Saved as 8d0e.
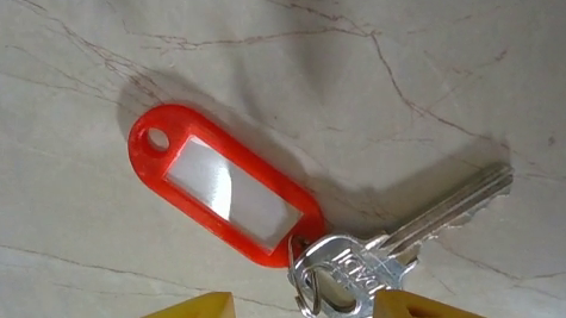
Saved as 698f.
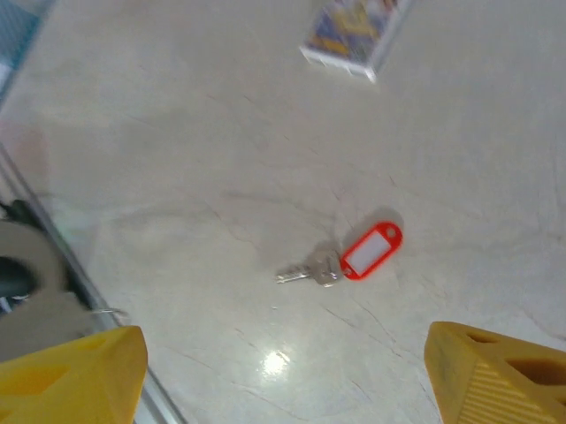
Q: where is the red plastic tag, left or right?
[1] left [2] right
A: 2
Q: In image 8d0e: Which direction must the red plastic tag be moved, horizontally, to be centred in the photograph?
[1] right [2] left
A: 1
